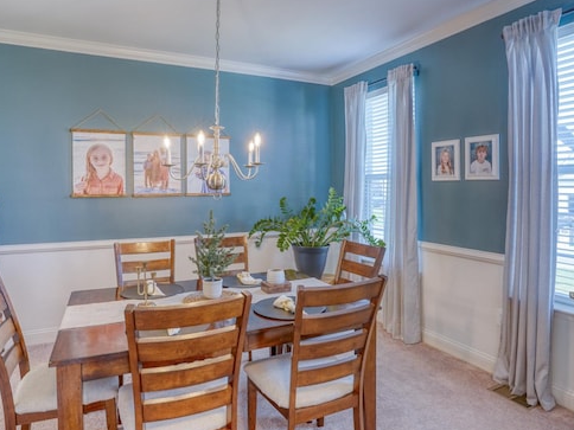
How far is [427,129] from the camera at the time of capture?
138 inches

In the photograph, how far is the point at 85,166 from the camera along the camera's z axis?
12.1 feet

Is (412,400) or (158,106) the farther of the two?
(158,106)

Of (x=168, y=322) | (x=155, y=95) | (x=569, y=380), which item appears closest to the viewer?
(x=168, y=322)

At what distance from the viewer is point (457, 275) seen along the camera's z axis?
10.7 ft

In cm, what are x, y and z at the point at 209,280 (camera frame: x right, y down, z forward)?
(-42, 35, 220)

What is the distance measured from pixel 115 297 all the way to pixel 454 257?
8.30 ft

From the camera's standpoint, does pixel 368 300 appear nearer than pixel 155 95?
Yes

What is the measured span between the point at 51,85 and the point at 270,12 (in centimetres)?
206

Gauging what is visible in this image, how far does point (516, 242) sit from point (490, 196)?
1.39 ft

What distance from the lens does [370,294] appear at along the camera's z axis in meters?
1.83

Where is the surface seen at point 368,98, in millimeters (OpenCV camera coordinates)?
(851, -1218, 4216)

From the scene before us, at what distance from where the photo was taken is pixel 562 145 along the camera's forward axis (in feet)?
8.26

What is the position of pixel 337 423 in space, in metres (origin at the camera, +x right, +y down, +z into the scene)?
(0.30, 1.23, 2.41)

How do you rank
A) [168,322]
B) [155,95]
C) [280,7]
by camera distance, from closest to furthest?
[168,322] → [280,7] → [155,95]

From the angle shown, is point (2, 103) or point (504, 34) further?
point (2, 103)

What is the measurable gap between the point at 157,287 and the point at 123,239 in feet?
5.14

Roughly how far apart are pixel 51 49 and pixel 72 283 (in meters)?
2.09

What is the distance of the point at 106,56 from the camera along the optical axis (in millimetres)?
3726

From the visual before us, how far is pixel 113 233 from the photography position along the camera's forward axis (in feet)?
12.6

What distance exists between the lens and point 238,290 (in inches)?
96.7

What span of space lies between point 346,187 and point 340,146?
1.83 feet

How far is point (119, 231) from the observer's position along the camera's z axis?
3852 mm
